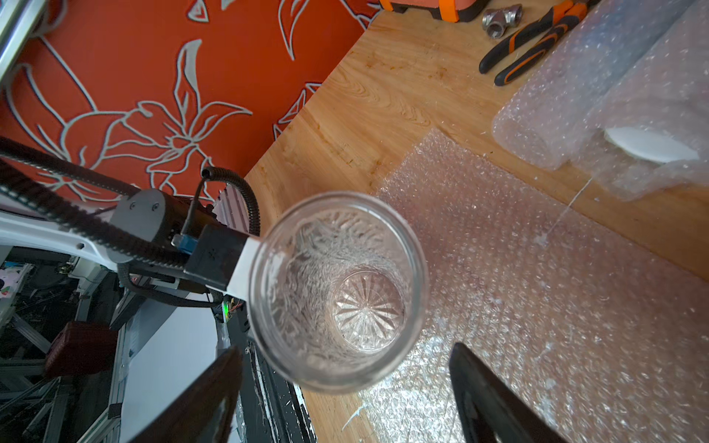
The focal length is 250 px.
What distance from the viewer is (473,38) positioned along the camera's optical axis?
40.9cm

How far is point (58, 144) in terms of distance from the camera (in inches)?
19.98

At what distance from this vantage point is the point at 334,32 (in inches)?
24.51

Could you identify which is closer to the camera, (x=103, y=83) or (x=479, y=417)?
(x=479, y=417)

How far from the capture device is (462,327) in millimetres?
269

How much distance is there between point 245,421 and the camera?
381 millimetres

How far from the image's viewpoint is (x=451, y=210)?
32.3cm

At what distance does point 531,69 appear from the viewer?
334mm

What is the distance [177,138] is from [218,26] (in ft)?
0.837

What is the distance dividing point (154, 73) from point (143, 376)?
0.642 m

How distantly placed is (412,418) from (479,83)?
1.383 ft

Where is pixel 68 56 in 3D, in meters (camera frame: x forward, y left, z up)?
(0.445, 0.501, 0.267)

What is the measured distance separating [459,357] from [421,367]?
22.4 centimetres

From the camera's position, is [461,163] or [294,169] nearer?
[461,163]

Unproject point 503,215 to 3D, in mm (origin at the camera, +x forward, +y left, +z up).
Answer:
(287, -182, 1)

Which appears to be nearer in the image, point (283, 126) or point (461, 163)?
point (461, 163)

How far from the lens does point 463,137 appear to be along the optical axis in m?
0.354

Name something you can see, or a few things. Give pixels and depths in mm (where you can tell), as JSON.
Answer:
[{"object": "bubble wrap sheet", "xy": [537, 287], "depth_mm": 247}, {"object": "vase", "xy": [337, 292]}]
